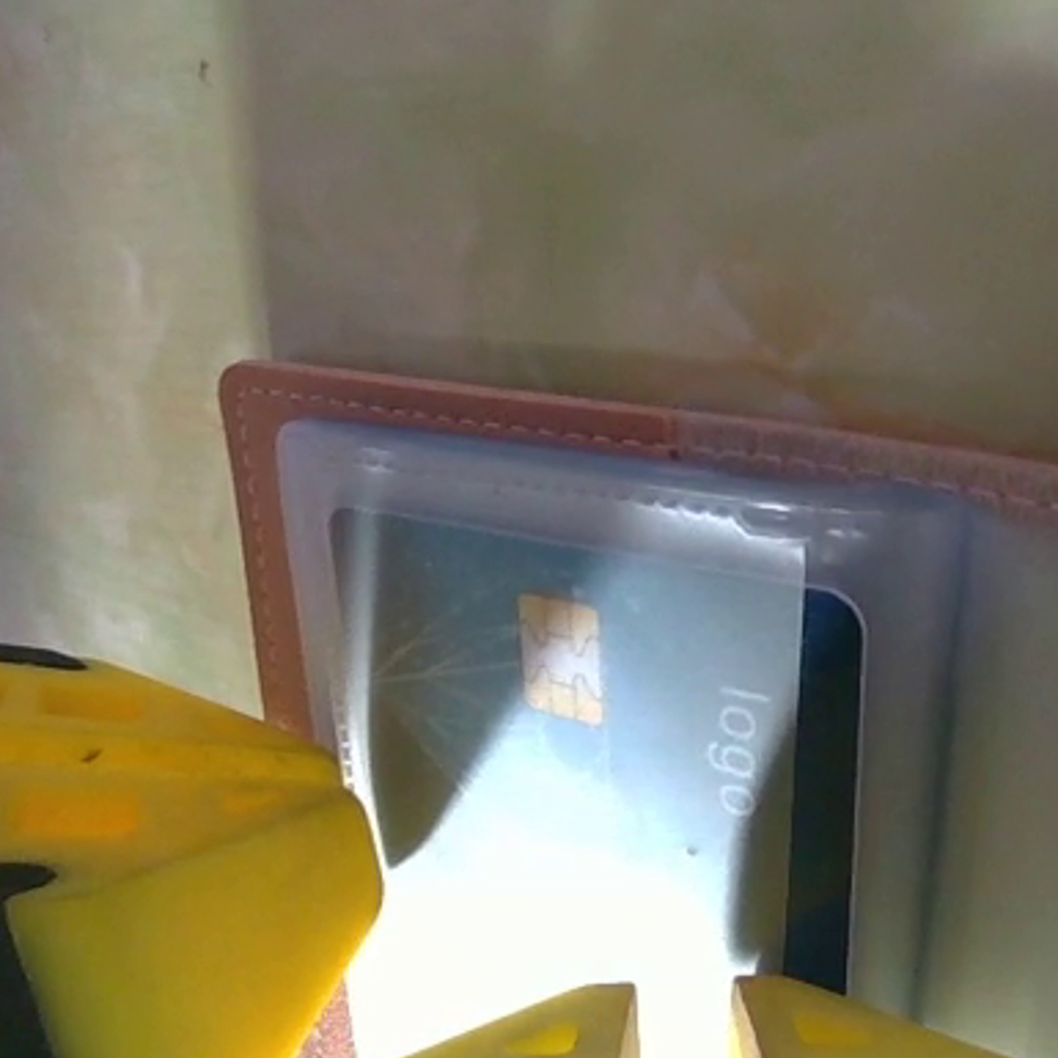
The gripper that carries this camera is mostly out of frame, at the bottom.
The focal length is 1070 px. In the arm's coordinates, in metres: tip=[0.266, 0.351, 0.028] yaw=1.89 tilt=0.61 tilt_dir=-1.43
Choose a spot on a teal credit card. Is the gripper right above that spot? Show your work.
Teal credit card: pixel (581, 693)
Spot straight below the gripper: (740, 978)
Gap right in the picture ≈ -0.016 m
Gap up in the picture ≈ 0.025 m
Picture right, in the arm's axes = (cos(yaw), sin(yaw)) = (cos(1.89), sin(1.89)) = (-0.314, 0.949)
Picture up, in the arm's axes = (-sin(yaw), cos(yaw)) = (-0.949, -0.314)
Move = gap right * picture right + gap up * picture up = -0.016 * (-0.314, 0.949) + 0.025 * (-0.949, -0.314) = (-0.019, -0.023) m
New position = tip + move = (0.266, 0.351) + (-0.019, -0.023) = (0.247, 0.328) m
Length of the move = sqrt((-0.019)^2 + (-0.023)^2) = 0.030 m
Lined up (within 0.02 m)? 0.030 >= 0.02, so no
